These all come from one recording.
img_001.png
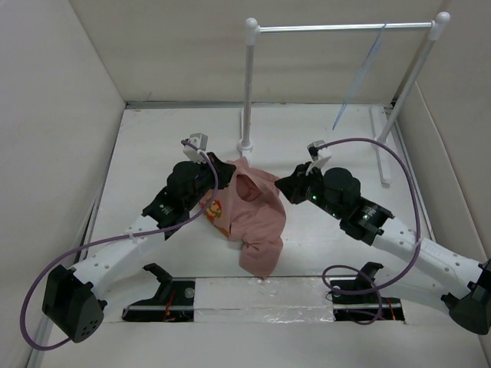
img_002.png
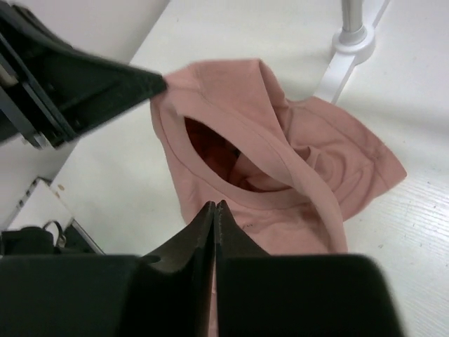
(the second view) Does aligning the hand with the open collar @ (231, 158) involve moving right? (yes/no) Yes.
